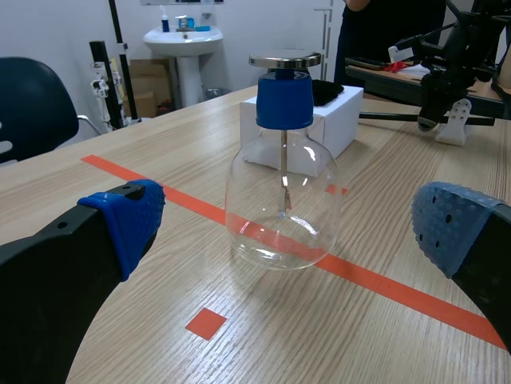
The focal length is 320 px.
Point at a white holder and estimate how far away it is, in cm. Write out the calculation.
Location: (455, 132)
Edges: (449, 143), (466, 99)
Apparent size = √((466 − 449)² + (143 − 99)²) = 47 px
Actual size ≈ 6.5 cm
Distance = focal length × actual size ÷ apparent size = 320 × 6.5 ÷ 47 = 44.3 cm
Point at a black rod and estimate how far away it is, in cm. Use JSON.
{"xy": [124, 68], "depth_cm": 103.8}
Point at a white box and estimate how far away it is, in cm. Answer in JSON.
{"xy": [334, 128], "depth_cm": 37.9}
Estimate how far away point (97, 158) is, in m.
0.435
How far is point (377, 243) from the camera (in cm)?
27.9
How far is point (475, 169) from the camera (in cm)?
40.7
